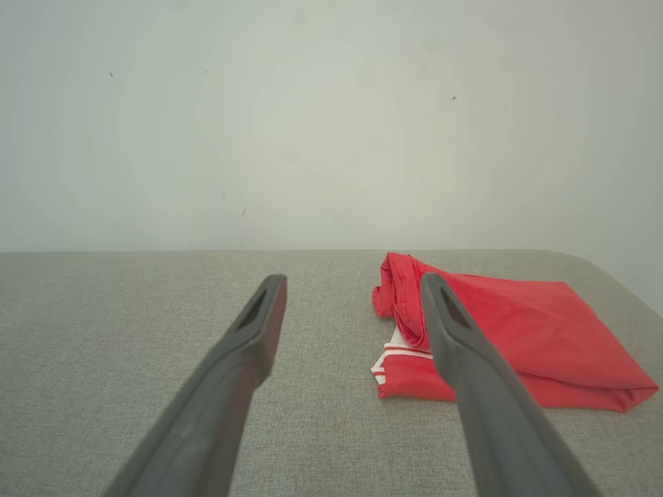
**With the surface at (108, 473) as zero, what's the depth of the surface at (635, 106)? Use m. Round it.**
0.29 meters

**With the surface at (98, 311) as zero, what's the depth of the surface at (641, 43)? Use m. Round it.**
0.11 meters

**With the surface at (575, 384) as zero, what's the depth of the surface at (644, 362)? Use m. Round it.**
0.04 meters

**Find the real distance, not the image one, between the surface at (108, 473) and the surface at (644, 362). Use m. Round it.**
0.42 meters

**How far is the surface at (489, 322) away from the surface at (641, 43)? Use m. Round it.**
0.55 meters

